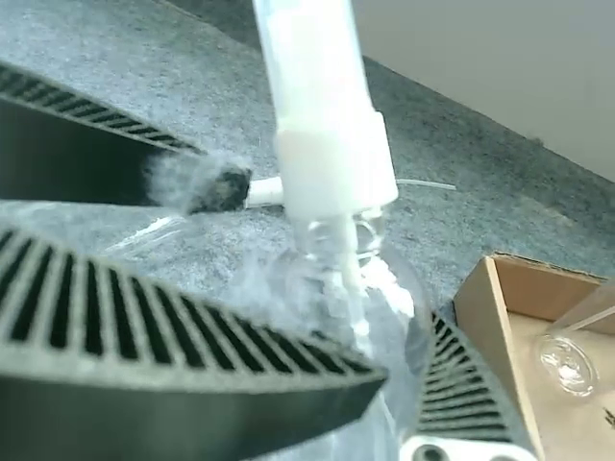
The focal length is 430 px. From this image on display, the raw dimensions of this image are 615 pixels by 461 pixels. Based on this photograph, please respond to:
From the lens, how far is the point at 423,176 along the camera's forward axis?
13.34 inches

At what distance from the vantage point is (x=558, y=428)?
0.217 metres

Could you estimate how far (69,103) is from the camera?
0.094 m

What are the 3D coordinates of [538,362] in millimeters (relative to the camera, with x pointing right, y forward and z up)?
(122, 241, -73)

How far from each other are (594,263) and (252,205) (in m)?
0.250

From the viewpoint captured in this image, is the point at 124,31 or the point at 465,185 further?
the point at 124,31

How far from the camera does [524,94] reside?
40.1cm

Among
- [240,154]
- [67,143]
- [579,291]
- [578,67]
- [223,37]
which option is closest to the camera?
[67,143]

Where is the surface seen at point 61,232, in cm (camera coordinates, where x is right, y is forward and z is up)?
(-13.3, 22.6, -0.1)

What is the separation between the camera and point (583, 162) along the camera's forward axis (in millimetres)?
408

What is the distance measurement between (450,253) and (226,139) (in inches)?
6.85

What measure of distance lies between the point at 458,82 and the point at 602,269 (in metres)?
0.217

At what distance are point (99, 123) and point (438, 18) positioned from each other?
387 mm

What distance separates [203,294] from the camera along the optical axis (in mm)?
221

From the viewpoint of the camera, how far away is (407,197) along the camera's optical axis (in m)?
0.316

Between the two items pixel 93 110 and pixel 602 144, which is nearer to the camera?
pixel 93 110

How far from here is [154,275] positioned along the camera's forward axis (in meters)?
0.222
